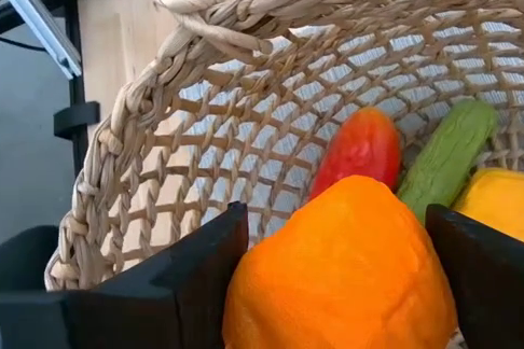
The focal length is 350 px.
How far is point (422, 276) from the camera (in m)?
0.08
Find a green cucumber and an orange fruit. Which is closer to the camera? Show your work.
Green cucumber: at (449, 155), depth ≈ 24.0 cm
Orange fruit: at (343, 268), depth ≈ 7.7 cm
Comparison: 7.7 < 24.0
Closer to the camera: orange fruit
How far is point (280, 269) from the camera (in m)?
0.08
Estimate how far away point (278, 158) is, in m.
0.28
